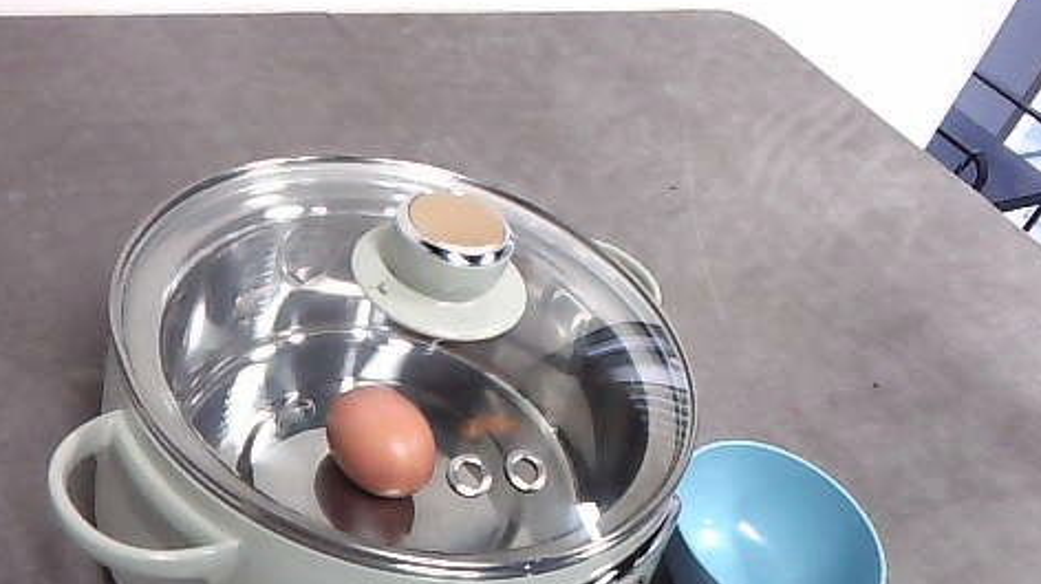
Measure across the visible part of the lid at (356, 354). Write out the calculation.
Real span ≈ 24.1 cm
Edge pixels: (110, 293), (692, 439)
Span in the image = √((692 − 110)² + (439 − 293)²) = 600 px
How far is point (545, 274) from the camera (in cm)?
49.6
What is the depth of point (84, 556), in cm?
44.8
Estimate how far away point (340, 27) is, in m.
0.87
